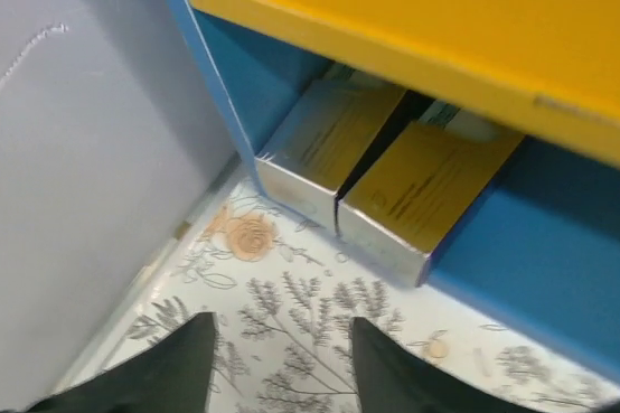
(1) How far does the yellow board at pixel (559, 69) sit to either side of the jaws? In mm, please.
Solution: Roughly 63 millimetres to the right for the yellow board at pixel (559, 69).
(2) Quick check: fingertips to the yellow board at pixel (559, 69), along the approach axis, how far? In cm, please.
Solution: 1.7 centimetres along the approach axis.
